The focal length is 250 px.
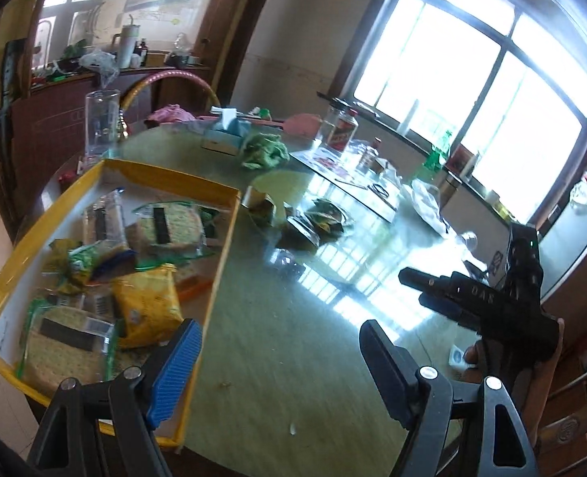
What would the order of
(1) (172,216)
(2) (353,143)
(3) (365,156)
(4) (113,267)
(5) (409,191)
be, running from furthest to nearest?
(2) (353,143), (3) (365,156), (5) (409,191), (1) (172,216), (4) (113,267)

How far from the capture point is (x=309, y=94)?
1.632 m

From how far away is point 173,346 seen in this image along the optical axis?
0.083m

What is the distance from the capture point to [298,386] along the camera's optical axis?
0.808 ft

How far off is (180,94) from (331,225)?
1483 mm

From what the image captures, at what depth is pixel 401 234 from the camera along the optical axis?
22.73 inches

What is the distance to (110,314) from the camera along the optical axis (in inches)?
6.63

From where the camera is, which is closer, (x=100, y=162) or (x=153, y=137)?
(x=100, y=162)

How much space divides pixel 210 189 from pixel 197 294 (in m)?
0.161

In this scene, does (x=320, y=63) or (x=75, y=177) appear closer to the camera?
(x=75, y=177)

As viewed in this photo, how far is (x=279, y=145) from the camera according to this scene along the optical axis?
55.9cm

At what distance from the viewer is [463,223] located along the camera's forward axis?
1.447 m

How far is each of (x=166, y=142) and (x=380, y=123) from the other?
57.42 inches

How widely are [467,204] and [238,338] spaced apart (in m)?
1.726

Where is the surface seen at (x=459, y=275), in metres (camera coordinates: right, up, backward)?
(0.128, -0.026, -0.159)

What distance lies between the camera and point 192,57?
1197 mm

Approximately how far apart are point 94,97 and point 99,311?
17.98 inches

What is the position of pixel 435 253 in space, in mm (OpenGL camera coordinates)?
(384, -33, -595)

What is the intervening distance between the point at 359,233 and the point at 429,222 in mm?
317

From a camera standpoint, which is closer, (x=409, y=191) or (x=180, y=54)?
(x=409, y=191)

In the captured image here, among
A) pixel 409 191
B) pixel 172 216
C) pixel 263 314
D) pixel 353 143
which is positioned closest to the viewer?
pixel 172 216

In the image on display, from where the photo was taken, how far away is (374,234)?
51.6cm

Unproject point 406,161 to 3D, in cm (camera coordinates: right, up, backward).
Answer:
(77.7, 53.5, -153.3)
